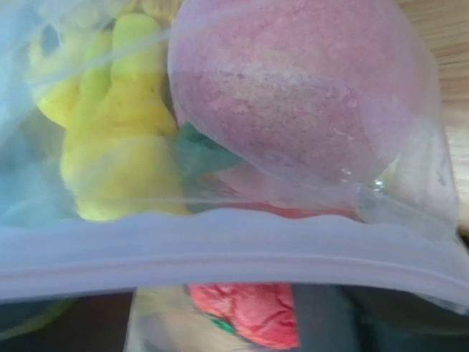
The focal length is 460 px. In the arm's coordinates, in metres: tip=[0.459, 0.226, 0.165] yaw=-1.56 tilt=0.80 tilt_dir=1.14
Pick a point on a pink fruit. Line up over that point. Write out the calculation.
Pink fruit: pixel (299, 72)
Where the gripper would land: (400, 96)
Gap right in the picture ≈ 0.015 m (measured parallel to the ground, though from here the point appears left of the landing spot)
Gap up in the picture ≈ 0.050 m
Picture right, in the arm's axes = (cos(yaw), sin(yaw)) = (cos(-1.56), sin(-1.56)) = (0.011, -1.000)
Picture up, in the arm's axes = (-sin(yaw), cos(yaw)) = (1.000, 0.011)
Move = gap right * picture right + gap up * picture up = 0.015 * (0.011, -1.000) + 0.050 * (1.000, 0.011) = (0.050, -0.014) m
New position = tip + move = (0.459, 0.226) + (0.050, -0.014) = (0.509, 0.212) m
Distance to move = sqrt(0.050^2 + (-0.014)^2) = 0.052 m
Lined up before moving (within 0.02 m)? 0.052 >= 0.02, so no
